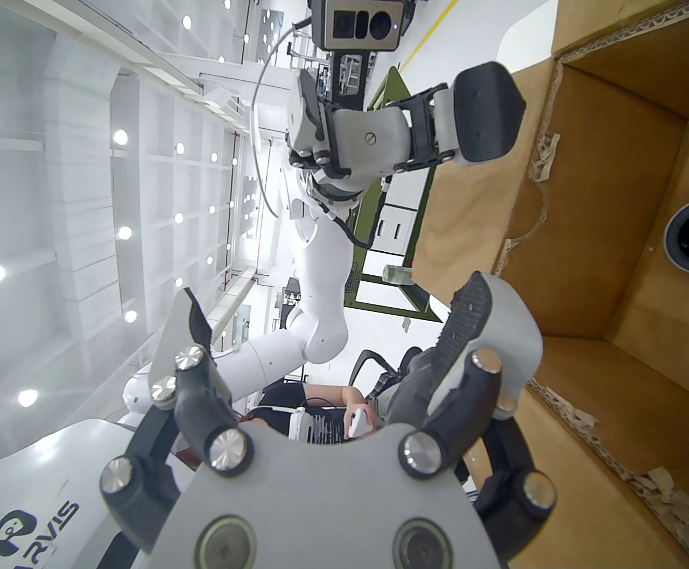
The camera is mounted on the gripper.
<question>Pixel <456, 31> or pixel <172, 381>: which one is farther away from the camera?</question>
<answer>Pixel <456, 31>, it's more distant.</answer>
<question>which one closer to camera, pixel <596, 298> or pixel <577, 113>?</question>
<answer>Pixel <577, 113>, by the look of it.</answer>
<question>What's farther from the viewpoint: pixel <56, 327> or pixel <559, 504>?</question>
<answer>Pixel <56, 327> is the more distant one.</answer>
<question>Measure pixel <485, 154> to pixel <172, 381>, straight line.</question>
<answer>I'd say 20.1 centimeters.</answer>
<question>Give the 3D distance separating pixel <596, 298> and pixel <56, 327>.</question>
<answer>approx 569.3 centimeters</answer>
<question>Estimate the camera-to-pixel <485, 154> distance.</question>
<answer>Maybe 15.8 centimeters.</answer>
